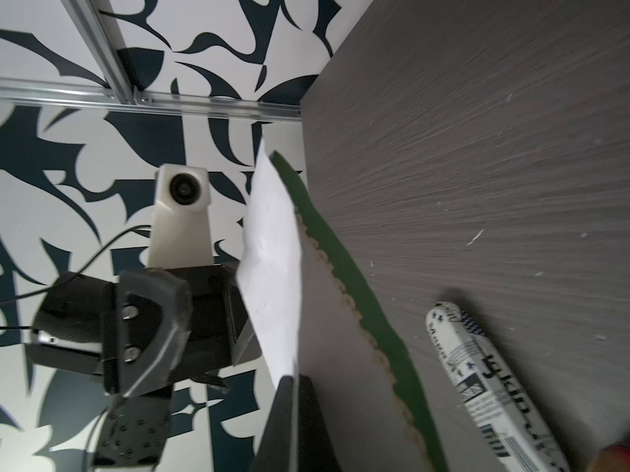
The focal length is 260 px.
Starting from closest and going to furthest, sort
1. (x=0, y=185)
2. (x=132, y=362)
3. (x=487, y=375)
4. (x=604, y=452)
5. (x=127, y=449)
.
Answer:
(x=127, y=449)
(x=132, y=362)
(x=604, y=452)
(x=487, y=375)
(x=0, y=185)

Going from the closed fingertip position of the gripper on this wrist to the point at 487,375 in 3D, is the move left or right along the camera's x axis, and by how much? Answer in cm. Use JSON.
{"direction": "right", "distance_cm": 16.2}

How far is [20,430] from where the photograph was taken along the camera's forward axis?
1.610ft

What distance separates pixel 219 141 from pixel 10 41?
370mm

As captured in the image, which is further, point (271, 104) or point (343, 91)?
point (271, 104)

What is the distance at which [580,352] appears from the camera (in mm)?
215

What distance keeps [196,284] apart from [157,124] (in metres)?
0.593

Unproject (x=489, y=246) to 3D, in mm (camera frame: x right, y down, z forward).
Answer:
(172, 10, 272)

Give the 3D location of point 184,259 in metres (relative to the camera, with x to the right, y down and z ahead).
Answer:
(-0.099, 0.017, 0.194)

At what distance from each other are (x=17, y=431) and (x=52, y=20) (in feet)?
2.321

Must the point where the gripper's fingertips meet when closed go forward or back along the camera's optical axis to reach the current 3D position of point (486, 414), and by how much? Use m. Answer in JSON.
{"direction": "back", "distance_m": 0.019}

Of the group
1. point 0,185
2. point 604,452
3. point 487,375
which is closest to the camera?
point 604,452

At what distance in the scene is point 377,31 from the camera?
402 mm

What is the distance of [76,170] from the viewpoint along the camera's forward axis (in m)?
0.548

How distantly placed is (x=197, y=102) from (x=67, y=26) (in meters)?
0.252

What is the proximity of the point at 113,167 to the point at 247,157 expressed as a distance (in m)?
0.303

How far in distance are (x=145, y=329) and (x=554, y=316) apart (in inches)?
12.08

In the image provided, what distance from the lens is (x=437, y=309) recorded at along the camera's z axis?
30.4 cm

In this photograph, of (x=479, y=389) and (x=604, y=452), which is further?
(x=479, y=389)

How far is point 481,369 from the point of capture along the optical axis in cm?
25.4

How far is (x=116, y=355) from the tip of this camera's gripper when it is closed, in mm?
134

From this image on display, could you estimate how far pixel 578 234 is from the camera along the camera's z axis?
0.211 meters

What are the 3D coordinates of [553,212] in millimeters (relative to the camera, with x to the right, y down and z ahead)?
(191, -17, 224)

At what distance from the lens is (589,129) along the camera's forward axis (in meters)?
0.201

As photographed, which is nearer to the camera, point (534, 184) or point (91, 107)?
point (534, 184)

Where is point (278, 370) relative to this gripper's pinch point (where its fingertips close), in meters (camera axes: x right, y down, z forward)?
(-0.010, -0.001, 0.010)

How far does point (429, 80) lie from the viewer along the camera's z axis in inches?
12.70
